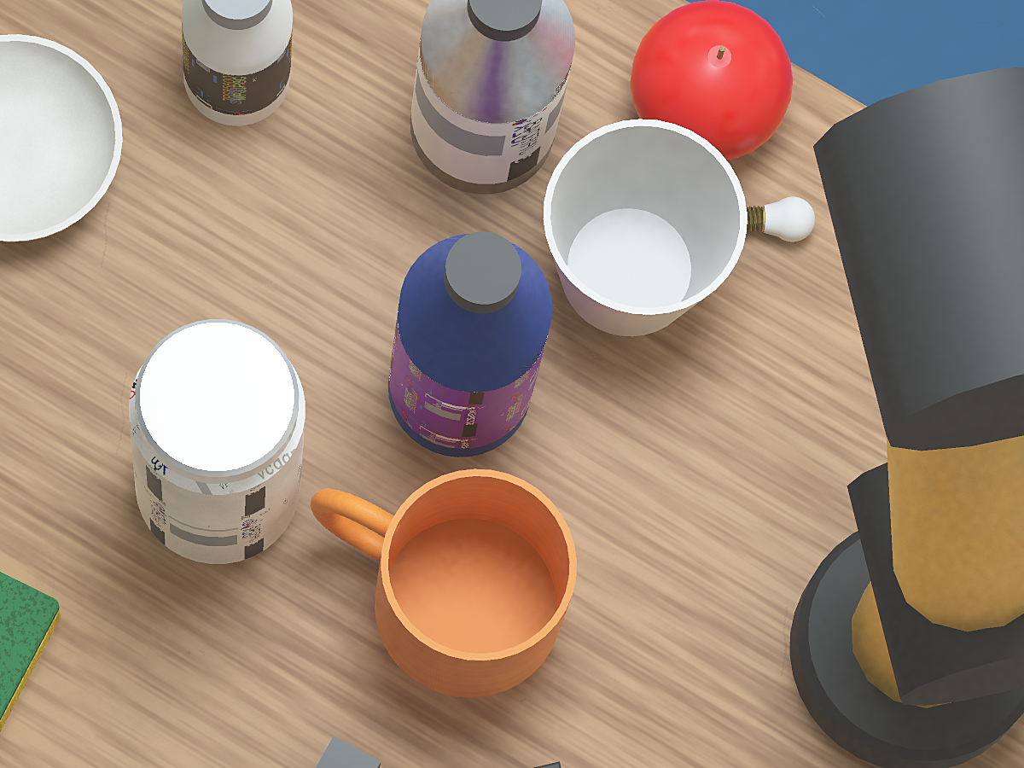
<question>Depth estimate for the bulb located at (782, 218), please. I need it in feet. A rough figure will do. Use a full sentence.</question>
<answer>The image puts the bulb located at (782, 218) at a depth of 6 feet.</answer>
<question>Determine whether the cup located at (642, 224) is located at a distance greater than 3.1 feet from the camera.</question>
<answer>yes</answer>
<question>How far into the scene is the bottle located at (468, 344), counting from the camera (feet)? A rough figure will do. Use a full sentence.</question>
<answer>From where the picture was taken, the bottle located at (468, 344) is about 6 feet away.</answer>
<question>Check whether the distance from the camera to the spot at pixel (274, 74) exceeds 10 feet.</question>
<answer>no</answer>
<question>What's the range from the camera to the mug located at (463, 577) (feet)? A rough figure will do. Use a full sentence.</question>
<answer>The camera is separated from the mug located at (463, 577) by 6 feet.</answer>
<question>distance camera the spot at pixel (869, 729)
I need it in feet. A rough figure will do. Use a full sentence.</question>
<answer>The z-distance from the camera to the spot at pixel (869, 729) is 6 feet.</answer>
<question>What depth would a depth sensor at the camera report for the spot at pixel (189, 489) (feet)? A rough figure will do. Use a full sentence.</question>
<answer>The range from the camera to the spot at pixel (189, 489) is 6 feet.</answer>
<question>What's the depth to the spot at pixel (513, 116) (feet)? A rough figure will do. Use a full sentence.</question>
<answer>Relative to the camera, the spot at pixel (513, 116) sits at a depth of 6 feet.</answer>
